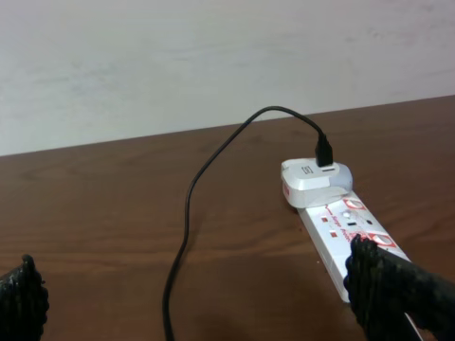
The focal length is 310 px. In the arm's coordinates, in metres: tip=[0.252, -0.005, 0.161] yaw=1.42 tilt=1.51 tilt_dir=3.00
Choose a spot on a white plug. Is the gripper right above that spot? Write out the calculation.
White plug: at (317, 185)
Spot straight below the gripper: below the image
Offset right in the image ≈ 0.123 m
Offset up in the image ≈ 0.210 m
Image right, in the arm's axes = (cos(yaw), sin(yaw)) = (cos(1.42), sin(1.42)) = (0.150, 0.989)
Image up, in the arm's axes = (-sin(yaw), cos(yaw)) = (-0.989, 0.150)
Move = offset right × image right + offset up × image up = 0.123 × (0.150, 0.989) + 0.210 × (-0.989, 0.150) = (-0.189, 0.153) m
Target = tip + move = (0.252, -0.005) + (-0.189, 0.153) = (0.063, 0.148) m
Length of the move = √((-0.189)² + 0.153²) = 0.243 m
Lined up (within 0.02 m)? 0.243 ≥ 0.02, so no
